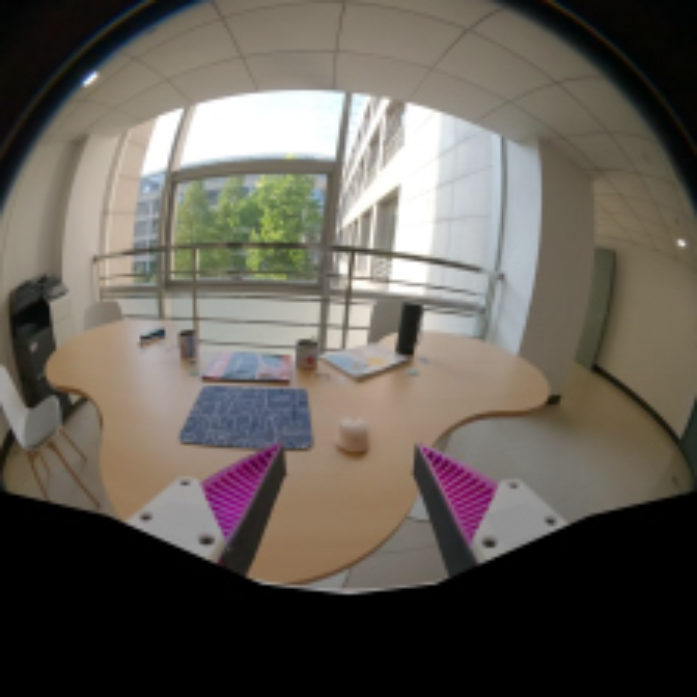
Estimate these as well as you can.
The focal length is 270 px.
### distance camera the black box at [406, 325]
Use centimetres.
Roughly 107 centimetres

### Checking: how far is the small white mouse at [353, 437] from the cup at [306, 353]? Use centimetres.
Roughly 39 centimetres

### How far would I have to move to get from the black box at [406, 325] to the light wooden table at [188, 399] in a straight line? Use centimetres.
Roughly 82 centimetres

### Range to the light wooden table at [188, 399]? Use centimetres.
Roughly 63 centimetres

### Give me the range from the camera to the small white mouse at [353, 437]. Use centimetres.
Roughly 54 centimetres

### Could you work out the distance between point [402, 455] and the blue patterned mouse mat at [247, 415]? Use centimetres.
Roughly 37 centimetres

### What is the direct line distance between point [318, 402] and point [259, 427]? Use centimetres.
Roughly 18 centimetres

